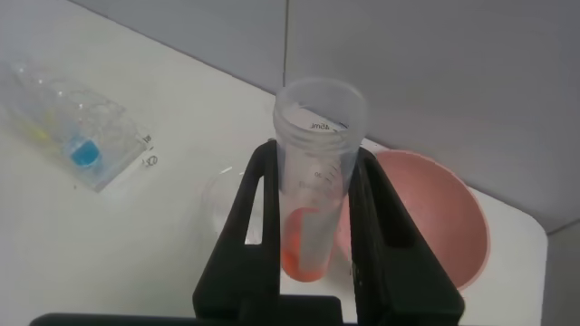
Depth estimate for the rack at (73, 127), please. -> 35.3 centimetres
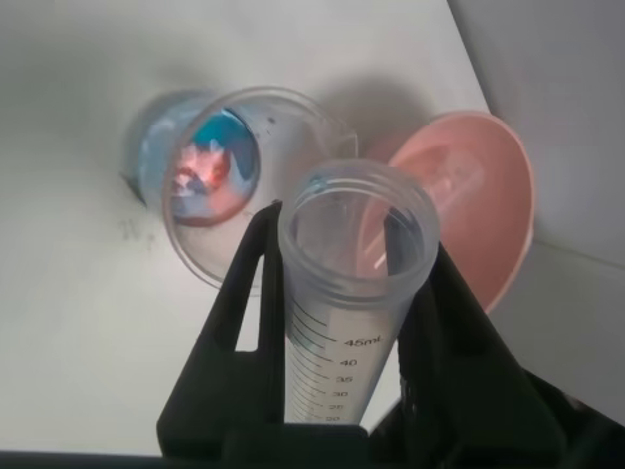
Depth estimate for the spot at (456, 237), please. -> 33.0 centimetres
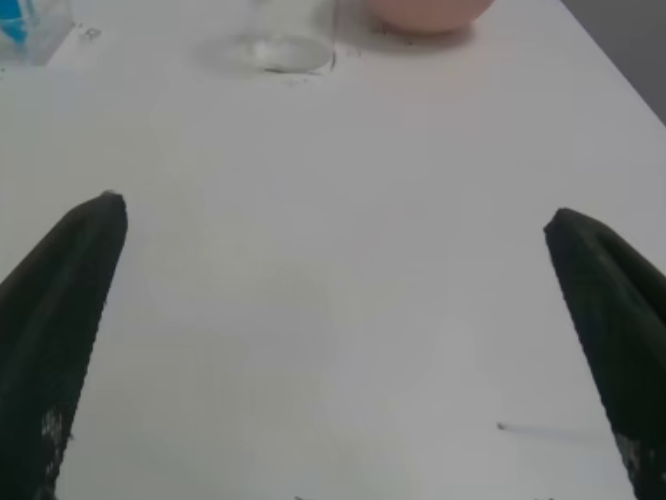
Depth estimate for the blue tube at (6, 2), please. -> 41.0 centimetres
